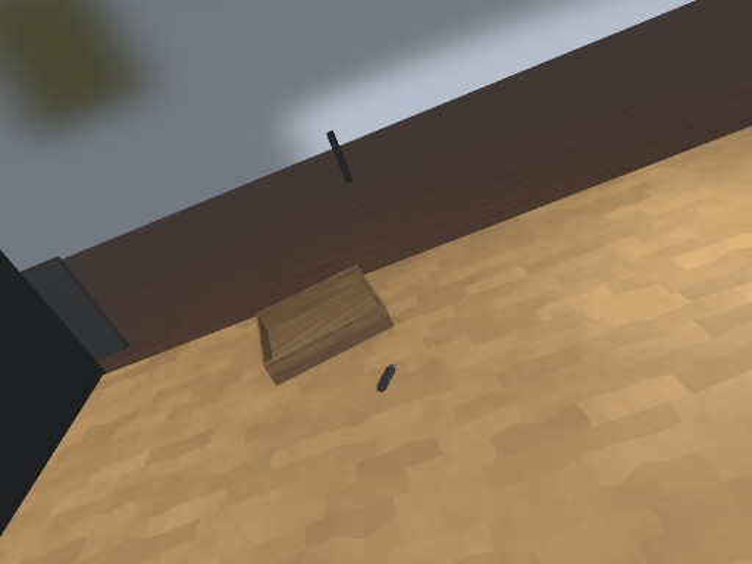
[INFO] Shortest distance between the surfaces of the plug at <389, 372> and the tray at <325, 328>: 8.0 centimeters
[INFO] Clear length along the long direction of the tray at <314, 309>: 18.7 centimeters
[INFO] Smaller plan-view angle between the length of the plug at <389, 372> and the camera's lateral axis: 66 degrees
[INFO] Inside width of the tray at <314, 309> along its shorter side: 15.7 centimeters
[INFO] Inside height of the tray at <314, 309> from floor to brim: 3.9 centimeters
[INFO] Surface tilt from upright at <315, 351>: 0 degrees
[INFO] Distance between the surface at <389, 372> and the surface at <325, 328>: 18.6 centimeters
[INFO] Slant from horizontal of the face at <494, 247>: 0 degrees
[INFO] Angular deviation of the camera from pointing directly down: 62 degrees
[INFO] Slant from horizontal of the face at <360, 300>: 1 degree
